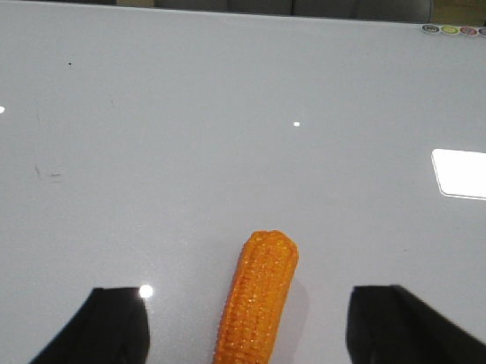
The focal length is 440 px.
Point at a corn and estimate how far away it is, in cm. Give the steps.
Position in the image: (268, 260)
Opposite edges: (223, 311), (278, 326)
Span in pixels = sqrt((278 - 223)**2 + (326 - 311)**2) = 57 px
Physical span ~ 4.0 cm
Distance from the camera = focal length * physical span / span in pixels = 440 * 4.0 / 57 = 30.9 cm
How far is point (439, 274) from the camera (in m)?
0.379
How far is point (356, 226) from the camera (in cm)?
41.3
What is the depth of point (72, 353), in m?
0.086
